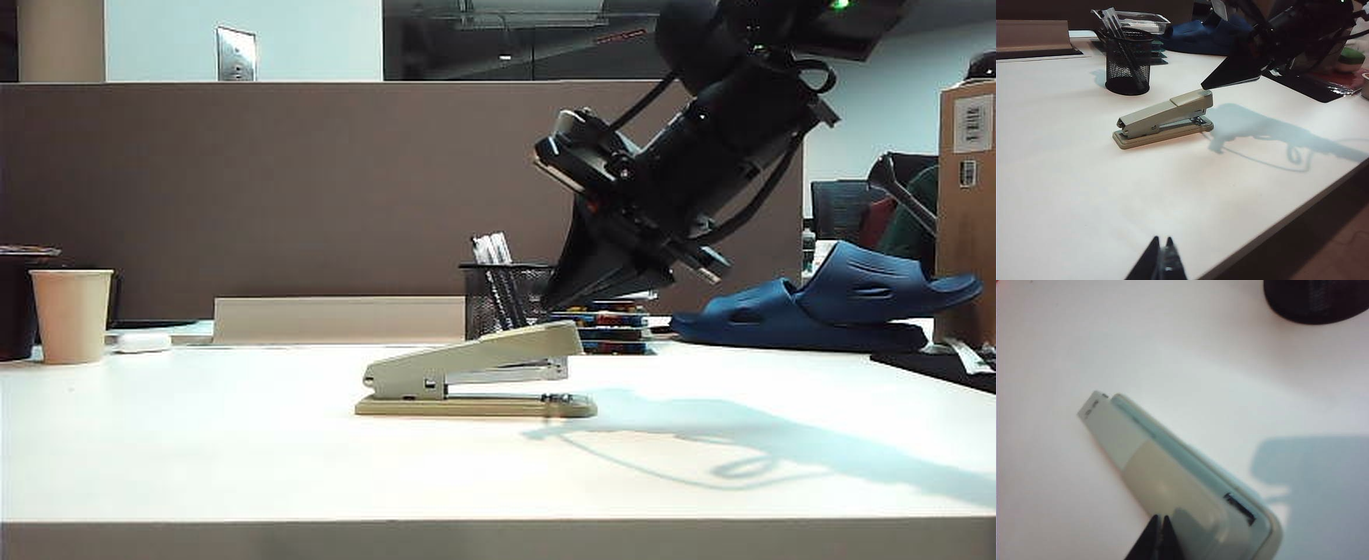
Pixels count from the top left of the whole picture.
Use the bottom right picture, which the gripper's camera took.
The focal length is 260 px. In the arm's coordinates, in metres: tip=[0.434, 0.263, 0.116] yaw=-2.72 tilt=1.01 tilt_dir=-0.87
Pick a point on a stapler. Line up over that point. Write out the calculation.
Stapler: pixel (1171, 479)
Where the gripper would land: (1181, 524)
Offset right in the picture: about -0.006 m
Offset up in the picture: about 0.018 m
Picture right, in the arm's axes = (cos(yaw), sin(yaw)) = (cos(-2.72), sin(-2.72)) = (-0.912, -0.409)
Picture up, in the arm's axes = (-sin(yaw), cos(yaw)) = (0.409, -0.912)
Move = offset right * picture right + offset up * picture up = -0.006 * (-0.912, -0.409) + 0.018 * (0.409, -0.912) = (0.013, -0.014) m
Target = tip + move = (0.434, 0.263) + (0.013, -0.014) = (0.447, 0.249) m
Distance to move = sqrt(0.013^2 + (-0.014)^2) = 0.019 m
Already lined up (within 0.02 m)? 0.019 < 0.02, so yes
